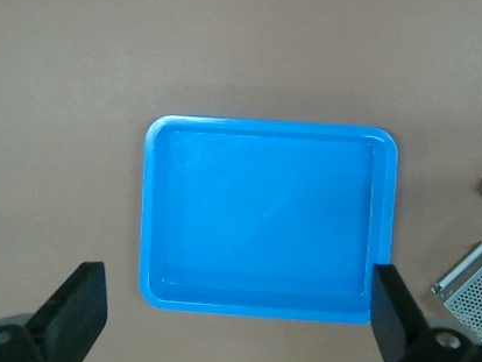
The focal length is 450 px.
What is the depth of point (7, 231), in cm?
64.1
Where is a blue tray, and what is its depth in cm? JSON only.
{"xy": [267, 215], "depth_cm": 62.9}
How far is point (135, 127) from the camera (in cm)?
63.2
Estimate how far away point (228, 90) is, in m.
0.628
